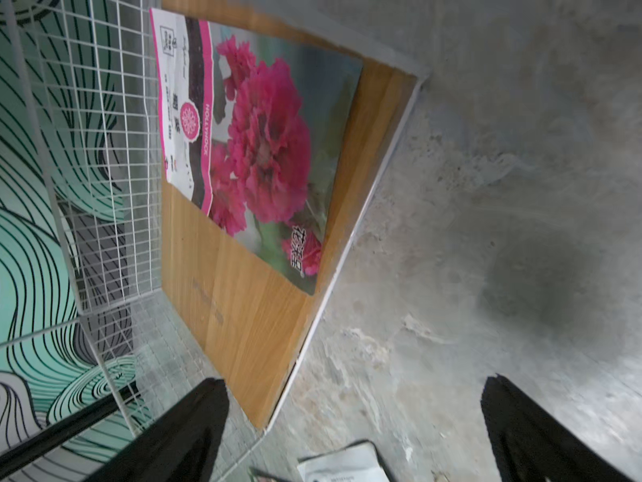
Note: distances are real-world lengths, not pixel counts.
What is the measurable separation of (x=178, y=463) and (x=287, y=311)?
94mm

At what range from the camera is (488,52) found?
86 mm

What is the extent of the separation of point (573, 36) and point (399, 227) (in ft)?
0.266

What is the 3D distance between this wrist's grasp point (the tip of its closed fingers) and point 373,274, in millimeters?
56

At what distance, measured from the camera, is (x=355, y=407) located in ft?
0.549

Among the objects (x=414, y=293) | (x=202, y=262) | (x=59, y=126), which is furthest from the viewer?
(x=59, y=126)

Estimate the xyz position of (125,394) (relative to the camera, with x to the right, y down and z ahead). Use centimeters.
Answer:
(-43.7, 32.3, 66.8)

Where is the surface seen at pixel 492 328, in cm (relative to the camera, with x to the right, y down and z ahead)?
(7.1, 3.4, 10.5)

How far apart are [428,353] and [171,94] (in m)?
0.219

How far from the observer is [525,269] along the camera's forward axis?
93 millimetres

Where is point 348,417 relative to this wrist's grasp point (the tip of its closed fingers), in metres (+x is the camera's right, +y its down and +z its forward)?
(0.008, 0.056, 0.078)

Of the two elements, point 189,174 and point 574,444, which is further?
point 189,174

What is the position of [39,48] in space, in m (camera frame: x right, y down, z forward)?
(-0.267, -0.172, 0.287)

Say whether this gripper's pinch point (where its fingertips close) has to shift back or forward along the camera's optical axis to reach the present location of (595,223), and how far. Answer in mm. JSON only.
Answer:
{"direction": "back", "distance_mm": 17}

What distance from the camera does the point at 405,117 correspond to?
10.9 cm

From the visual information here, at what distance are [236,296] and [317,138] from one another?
134 millimetres

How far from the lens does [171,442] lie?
77mm

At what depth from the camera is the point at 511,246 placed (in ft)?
0.309

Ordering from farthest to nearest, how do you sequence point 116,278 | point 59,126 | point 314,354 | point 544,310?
point 116,278, point 59,126, point 314,354, point 544,310

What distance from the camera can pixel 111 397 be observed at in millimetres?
661

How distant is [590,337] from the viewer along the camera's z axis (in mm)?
84

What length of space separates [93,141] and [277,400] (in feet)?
1.172

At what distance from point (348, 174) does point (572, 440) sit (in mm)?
106

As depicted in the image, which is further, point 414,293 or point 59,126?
point 59,126

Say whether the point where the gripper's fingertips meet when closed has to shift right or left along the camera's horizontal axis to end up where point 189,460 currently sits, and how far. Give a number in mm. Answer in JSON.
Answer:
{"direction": "left", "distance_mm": 50}

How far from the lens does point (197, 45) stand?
16.1cm

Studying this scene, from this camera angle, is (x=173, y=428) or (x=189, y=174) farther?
(x=189, y=174)
